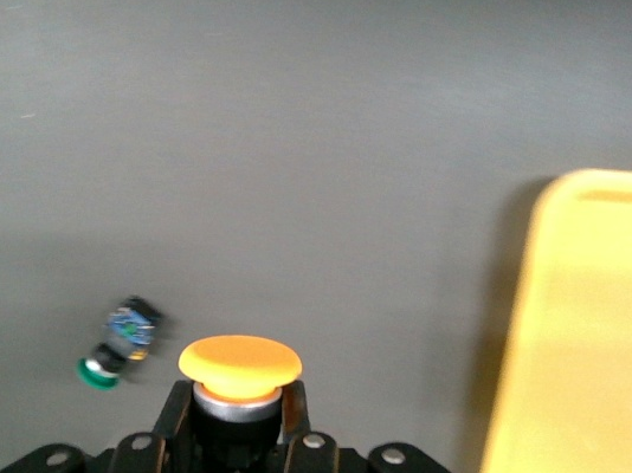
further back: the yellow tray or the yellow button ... the yellow tray
